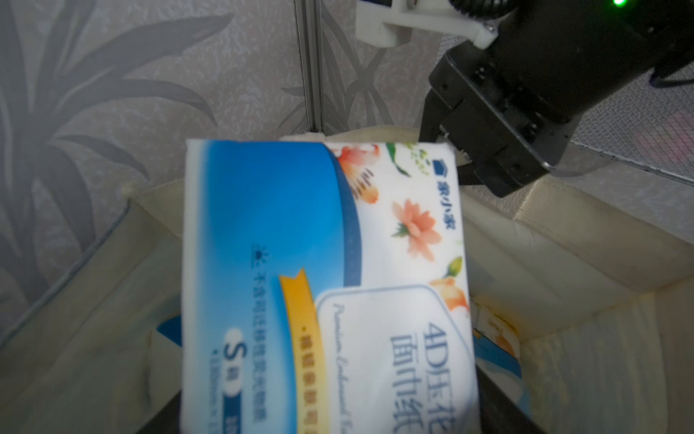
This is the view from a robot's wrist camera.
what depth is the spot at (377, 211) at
Roughly 66mm from the viewpoint.

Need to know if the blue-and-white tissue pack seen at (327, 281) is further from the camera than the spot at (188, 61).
Nope.

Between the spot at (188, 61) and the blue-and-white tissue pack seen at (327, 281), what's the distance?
Close to 394mm.

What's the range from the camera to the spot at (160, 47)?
Estimated at 290mm.

